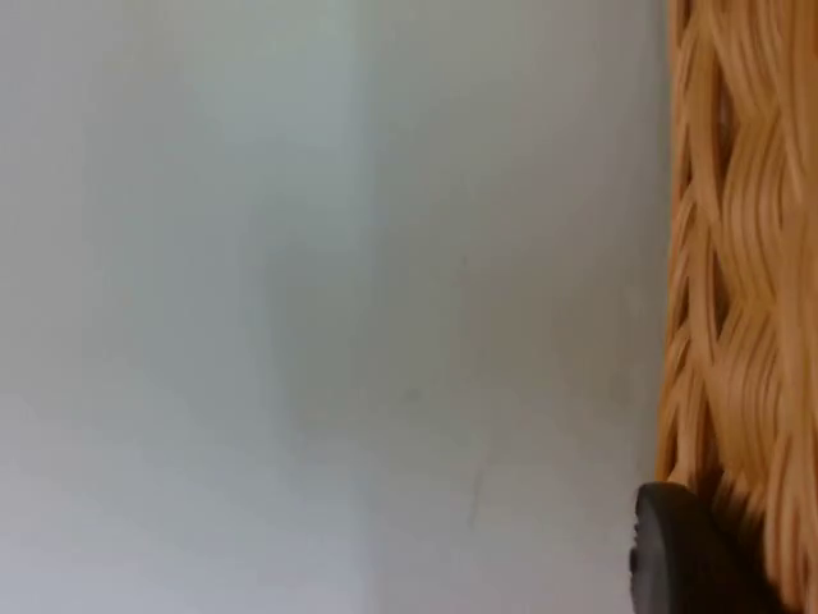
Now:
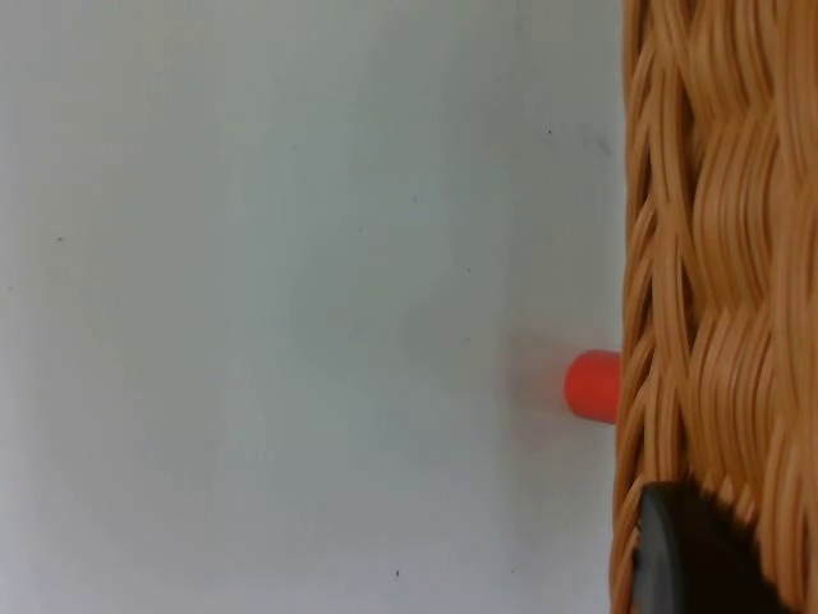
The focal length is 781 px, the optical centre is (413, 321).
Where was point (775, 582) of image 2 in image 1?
on the gripper
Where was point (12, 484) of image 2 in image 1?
out of view
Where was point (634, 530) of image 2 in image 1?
on the gripper
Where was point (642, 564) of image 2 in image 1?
on the gripper
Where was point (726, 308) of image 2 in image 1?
moved
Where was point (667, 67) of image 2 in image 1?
moved
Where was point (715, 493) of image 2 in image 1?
on the gripper
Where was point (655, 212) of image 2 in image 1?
moved
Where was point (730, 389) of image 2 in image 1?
moved
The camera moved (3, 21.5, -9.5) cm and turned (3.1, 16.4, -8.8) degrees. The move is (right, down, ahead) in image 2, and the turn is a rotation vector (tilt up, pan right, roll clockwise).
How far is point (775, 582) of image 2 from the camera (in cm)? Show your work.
Match in image 1: it moves with the camera, so can't triangulate
Depth ≈ 9.1 cm
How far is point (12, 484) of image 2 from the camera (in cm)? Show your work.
Match in image 1: out of view, so can't triangulate
Depth ≈ 23.0 cm
